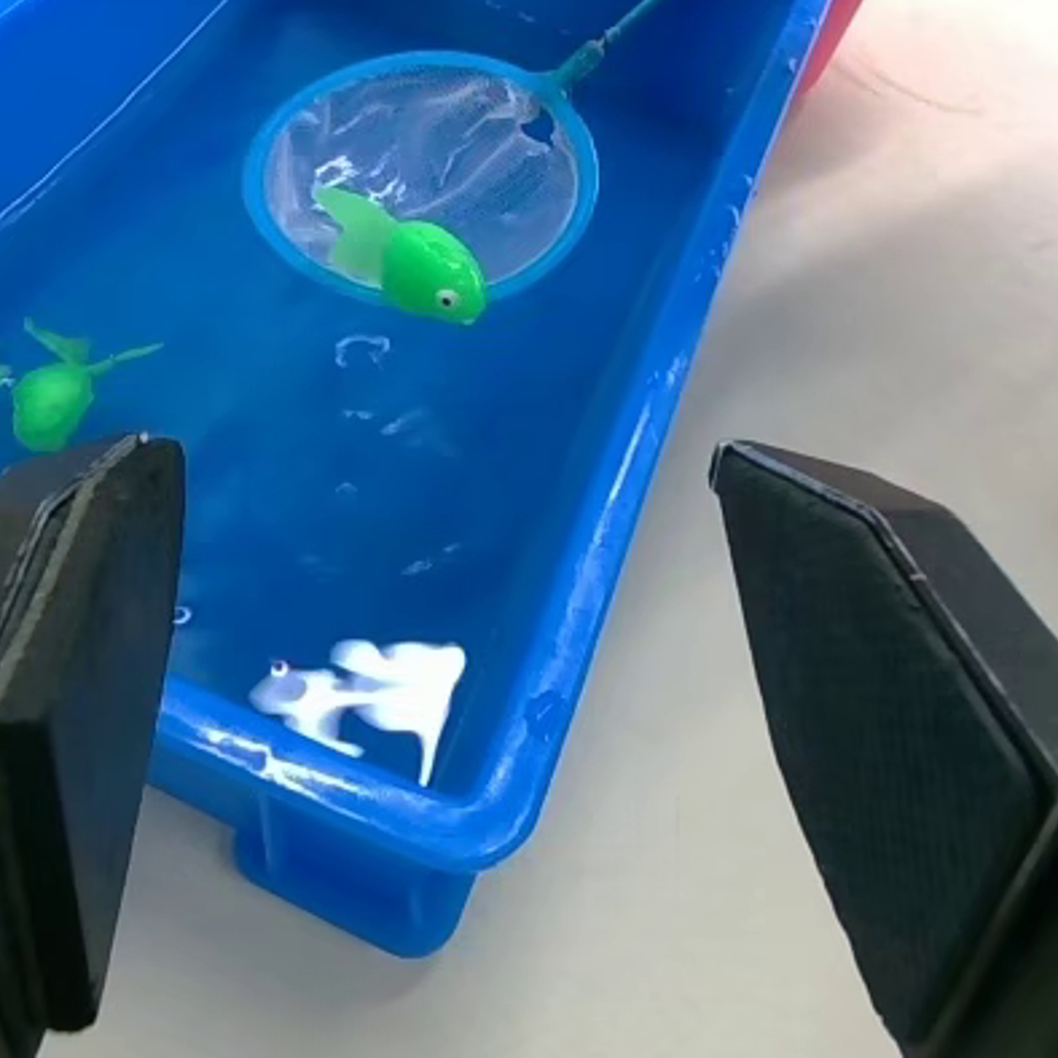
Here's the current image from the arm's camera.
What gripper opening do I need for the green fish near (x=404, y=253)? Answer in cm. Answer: 1.6 cm
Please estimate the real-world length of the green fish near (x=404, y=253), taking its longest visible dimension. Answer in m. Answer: 0.037 m
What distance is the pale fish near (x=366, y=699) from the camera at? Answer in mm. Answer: 205 mm
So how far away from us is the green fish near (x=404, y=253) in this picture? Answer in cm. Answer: 21.9 cm
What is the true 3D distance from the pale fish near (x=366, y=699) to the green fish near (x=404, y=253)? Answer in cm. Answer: 8.9 cm
